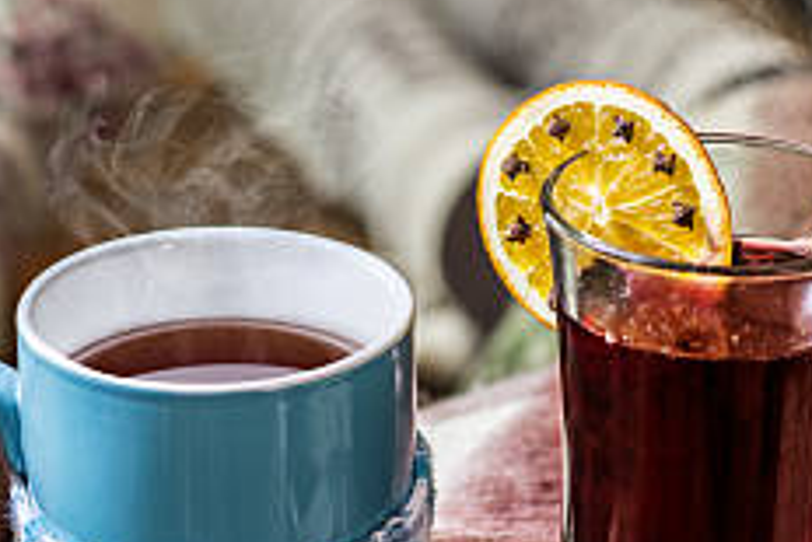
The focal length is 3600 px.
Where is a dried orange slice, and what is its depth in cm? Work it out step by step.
Pixel: (603, 190)
Edges: (481, 194), (715, 176)
Apparent size = √((715 − 481)² + (194 − 176)²) = 235 px
Actual size ≈ 4.8 cm
Distance = focal length × actual size ÷ apparent size = 3600 × 4.8 ÷ 235 = 73.5 cm
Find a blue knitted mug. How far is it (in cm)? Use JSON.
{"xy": [211, 501], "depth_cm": 69.3}
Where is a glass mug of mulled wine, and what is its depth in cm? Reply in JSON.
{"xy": [719, 498], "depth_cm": 70.2}
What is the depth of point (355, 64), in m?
1.379
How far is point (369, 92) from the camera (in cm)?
135.4
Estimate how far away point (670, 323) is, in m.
0.700
